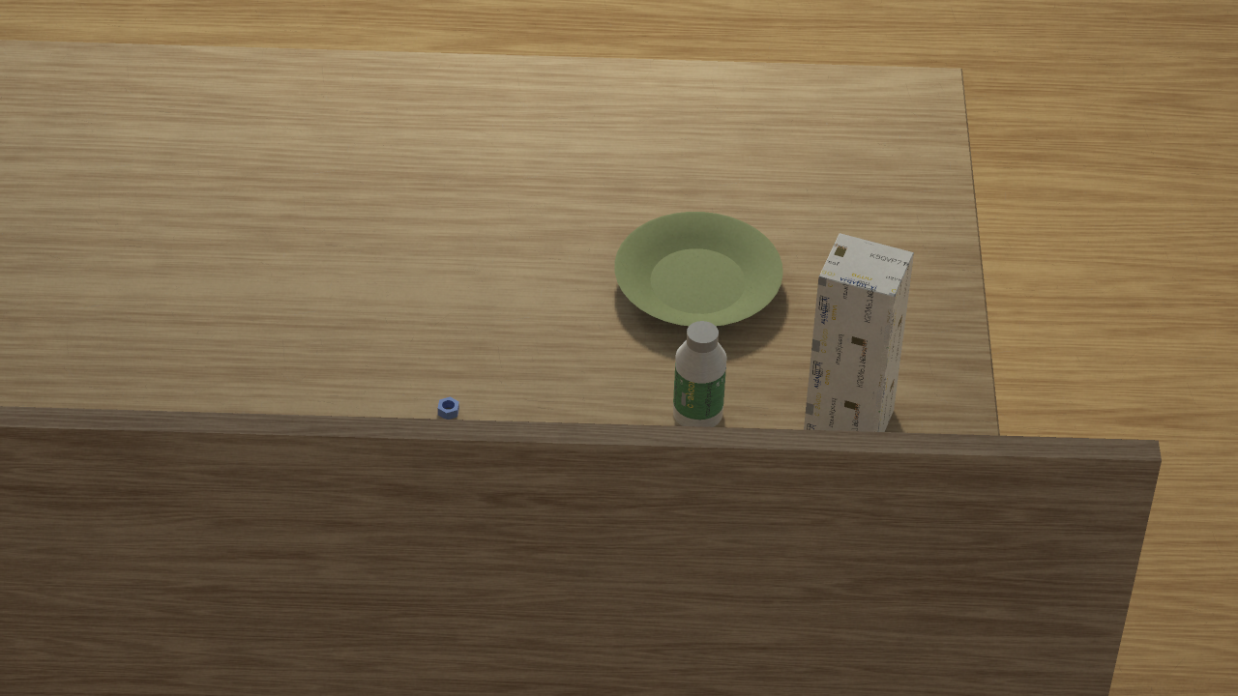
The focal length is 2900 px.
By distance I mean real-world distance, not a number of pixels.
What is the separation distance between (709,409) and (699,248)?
25.3cm

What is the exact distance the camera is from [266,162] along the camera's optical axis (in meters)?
3.069

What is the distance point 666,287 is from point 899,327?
31.0cm

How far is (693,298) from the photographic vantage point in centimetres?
293.1

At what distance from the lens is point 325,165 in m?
3.068

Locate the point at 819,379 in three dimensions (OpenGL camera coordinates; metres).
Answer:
(0.190, -0.030, -2.745)

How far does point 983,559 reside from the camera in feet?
6.947

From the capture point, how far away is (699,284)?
2.945 metres

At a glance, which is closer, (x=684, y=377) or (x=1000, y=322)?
(x=684, y=377)

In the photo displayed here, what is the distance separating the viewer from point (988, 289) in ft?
12.678

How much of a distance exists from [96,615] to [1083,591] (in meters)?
0.737

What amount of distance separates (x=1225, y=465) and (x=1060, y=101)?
28.26 inches

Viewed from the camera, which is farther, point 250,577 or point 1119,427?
point 1119,427

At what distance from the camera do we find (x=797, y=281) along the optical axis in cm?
295.7

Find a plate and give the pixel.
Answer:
[698, 269]

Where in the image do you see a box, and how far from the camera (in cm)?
[858,336], 269.0 cm

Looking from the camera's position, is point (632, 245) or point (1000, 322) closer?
point (632, 245)

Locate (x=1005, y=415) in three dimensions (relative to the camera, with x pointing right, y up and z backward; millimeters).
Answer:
(492, -86, -3699)

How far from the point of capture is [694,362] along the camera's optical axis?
2.749 meters
